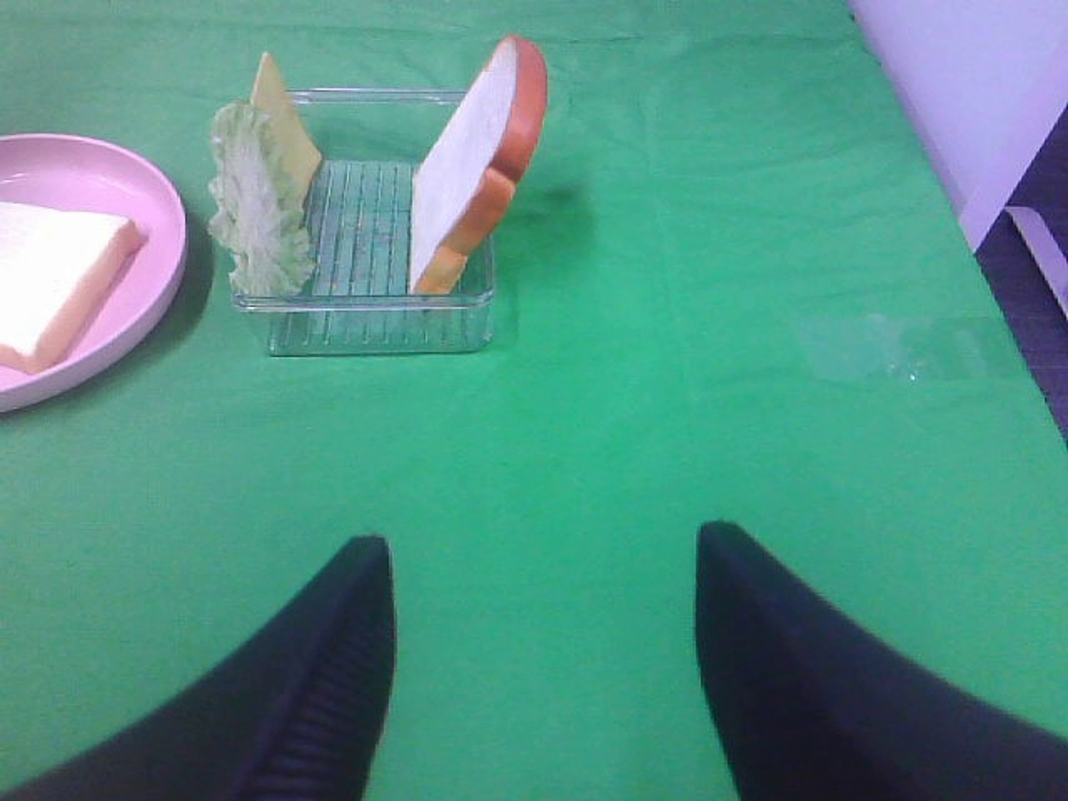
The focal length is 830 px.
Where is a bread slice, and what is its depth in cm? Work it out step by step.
Location: (464, 182)
Edges: (409, 273), (543, 62)
Apparent size = √((543 − 409)² + (273 − 62)²) = 250 px
Real size ≈ 13.9 cm
Distance from the camera = focal length × real size ÷ apparent size = 830 × 13.9 ÷ 250 = 46.1 cm
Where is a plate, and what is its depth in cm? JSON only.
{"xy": [57, 171], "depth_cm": 52.0}
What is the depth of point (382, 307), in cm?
42.2
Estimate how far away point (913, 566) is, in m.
0.393
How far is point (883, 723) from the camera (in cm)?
7.0
